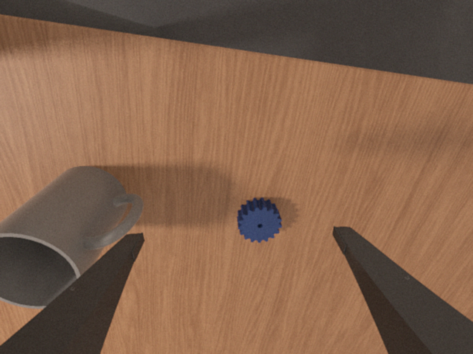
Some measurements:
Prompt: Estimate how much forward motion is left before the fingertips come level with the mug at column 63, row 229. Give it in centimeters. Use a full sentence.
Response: The forward offset of the mug at column 63, row 229 from the gripper's fingertips along the tool axis is 4.2 cm.

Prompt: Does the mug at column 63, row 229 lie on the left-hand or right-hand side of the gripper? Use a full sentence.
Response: With the gripper as reference, the mug at column 63, row 229 sits to the left.

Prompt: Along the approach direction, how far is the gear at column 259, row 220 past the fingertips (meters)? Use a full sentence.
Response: Projected onto the approach axis, the distance from the fingertips to the gear at column 259, row 220 comes to 0.121 m.

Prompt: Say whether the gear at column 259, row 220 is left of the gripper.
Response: Nope

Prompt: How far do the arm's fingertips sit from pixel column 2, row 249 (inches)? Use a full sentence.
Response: Measured at the fingertips, my distance to pixel column 2, row 249 is 8.2 in.

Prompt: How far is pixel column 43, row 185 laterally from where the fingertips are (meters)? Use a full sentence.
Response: The left/right displacement of pixel column 43, row 185 relative to the tool tip is 0.208 m left.

